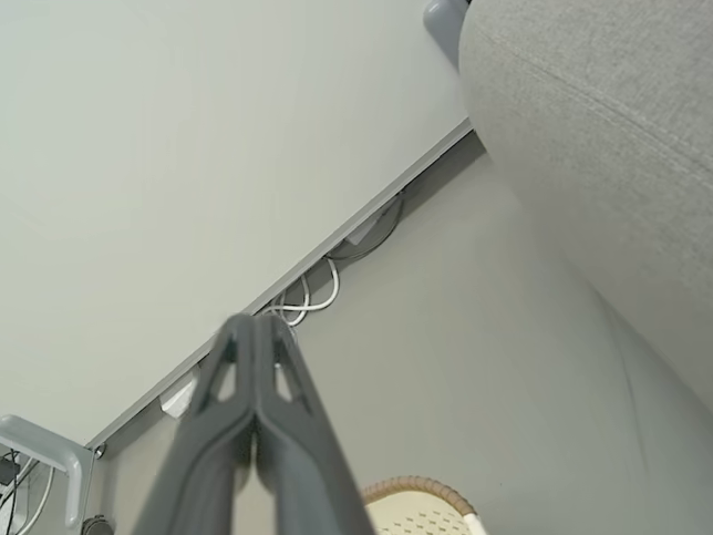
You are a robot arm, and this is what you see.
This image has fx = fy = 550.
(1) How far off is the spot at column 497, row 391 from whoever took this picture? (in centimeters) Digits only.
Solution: 62.6
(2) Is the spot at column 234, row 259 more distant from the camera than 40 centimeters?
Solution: yes
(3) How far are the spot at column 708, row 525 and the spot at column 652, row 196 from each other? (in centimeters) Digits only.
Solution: 33.0
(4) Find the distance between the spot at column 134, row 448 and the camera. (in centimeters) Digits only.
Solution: 100.5
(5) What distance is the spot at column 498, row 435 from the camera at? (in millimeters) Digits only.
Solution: 595
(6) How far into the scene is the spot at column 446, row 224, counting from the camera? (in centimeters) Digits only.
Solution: 84.0
